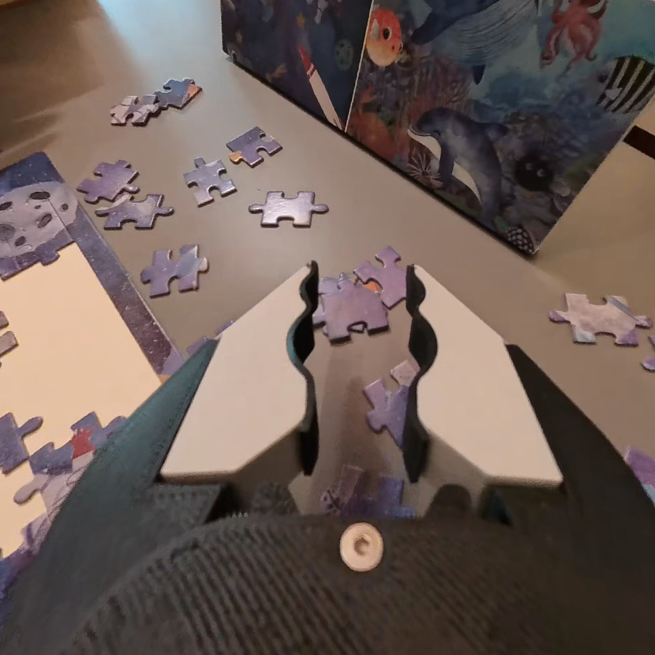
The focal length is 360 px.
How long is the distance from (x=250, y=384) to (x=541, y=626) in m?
0.063

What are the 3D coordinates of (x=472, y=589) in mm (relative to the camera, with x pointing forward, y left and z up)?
(47, -19, -33)

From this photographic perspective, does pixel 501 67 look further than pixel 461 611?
Yes

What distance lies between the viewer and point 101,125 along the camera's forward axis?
0.278 metres

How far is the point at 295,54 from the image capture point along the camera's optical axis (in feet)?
0.787

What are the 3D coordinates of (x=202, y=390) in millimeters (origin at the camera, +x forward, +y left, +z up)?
(83, 27, -13)

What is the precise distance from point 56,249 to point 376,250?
0.195m

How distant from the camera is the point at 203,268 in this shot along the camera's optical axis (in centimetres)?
21.4

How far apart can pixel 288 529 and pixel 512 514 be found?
0.116 ft

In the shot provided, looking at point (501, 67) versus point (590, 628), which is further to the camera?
point (501, 67)

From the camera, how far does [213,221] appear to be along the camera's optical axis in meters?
0.229

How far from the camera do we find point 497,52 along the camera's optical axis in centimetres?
15.2

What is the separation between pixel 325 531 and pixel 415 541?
1.3cm

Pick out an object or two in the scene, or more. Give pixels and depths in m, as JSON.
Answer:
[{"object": "partly filled board", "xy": [30, 335], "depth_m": 0.213}, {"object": "picture-covered puzzle box", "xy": [491, 80], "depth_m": 0.160}]

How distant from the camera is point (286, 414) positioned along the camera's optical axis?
76mm

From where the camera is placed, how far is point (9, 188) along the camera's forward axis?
26.0 cm

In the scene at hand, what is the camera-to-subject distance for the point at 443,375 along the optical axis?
8.1 centimetres
